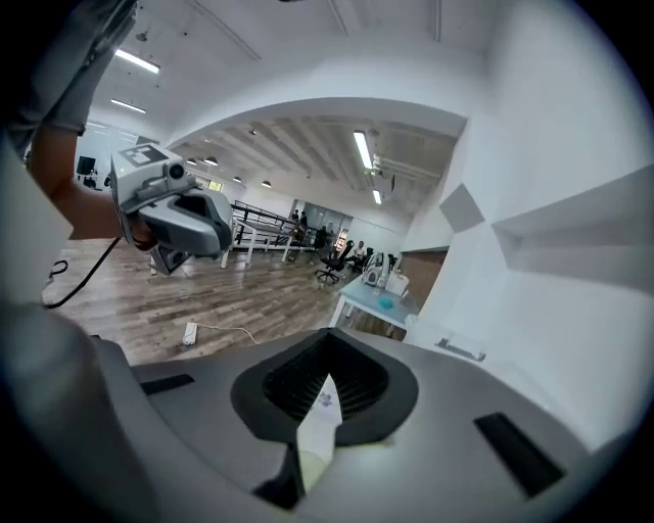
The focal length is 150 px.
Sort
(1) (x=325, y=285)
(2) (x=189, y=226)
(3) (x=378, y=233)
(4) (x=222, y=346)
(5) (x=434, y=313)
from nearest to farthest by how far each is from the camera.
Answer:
(2) (x=189, y=226) < (5) (x=434, y=313) < (4) (x=222, y=346) < (1) (x=325, y=285) < (3) (x=378, y=233)

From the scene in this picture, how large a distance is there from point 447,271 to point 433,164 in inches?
97.64

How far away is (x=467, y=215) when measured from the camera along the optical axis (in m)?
0.618

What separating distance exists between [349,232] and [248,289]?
11.640 ft

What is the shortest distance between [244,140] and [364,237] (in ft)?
15.235

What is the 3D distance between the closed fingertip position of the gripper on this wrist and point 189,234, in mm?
136

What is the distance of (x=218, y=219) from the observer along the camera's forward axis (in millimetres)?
127

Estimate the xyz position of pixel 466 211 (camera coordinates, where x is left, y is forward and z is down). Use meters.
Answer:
(-0.710, 0.613, -0.228)

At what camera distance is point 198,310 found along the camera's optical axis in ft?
4.241

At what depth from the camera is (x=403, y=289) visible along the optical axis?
1736 mm

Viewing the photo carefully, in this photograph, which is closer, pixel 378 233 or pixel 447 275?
pixel 447 275

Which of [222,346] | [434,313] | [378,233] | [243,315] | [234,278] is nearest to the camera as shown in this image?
[434,313]

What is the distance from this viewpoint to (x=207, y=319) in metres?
1.259

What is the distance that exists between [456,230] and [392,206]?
13.606ft

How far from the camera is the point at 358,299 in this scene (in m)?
1.267

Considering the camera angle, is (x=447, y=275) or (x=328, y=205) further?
(x=328, y=205)

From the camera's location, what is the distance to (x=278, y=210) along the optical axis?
4.925m

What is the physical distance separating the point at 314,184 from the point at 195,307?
15.735 feet

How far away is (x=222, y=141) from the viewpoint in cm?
351.4

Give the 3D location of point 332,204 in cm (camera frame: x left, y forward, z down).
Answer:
(-15.5, 486.5, -168.5)

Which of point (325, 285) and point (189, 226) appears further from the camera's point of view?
point (325, 285)

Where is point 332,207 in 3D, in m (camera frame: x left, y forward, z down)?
(-0.154, 4.867, -1.580)

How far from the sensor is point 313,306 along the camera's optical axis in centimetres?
238.3

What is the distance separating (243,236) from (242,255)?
85.7cm

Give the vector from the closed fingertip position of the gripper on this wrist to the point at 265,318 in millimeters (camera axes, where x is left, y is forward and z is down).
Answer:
(741, 1583, 686)

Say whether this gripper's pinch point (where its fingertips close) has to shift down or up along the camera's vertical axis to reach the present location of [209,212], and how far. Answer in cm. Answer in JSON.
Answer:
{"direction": "up", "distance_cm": 9.8}

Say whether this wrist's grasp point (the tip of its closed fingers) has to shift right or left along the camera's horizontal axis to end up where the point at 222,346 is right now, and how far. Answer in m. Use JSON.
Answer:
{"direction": "left", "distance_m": 0.909}
